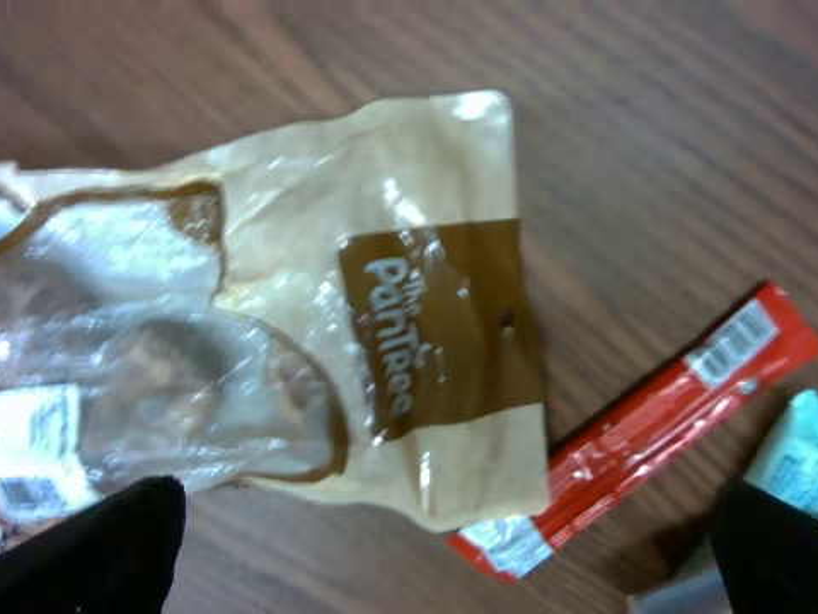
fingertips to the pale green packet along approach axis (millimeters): 77
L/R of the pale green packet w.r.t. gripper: right
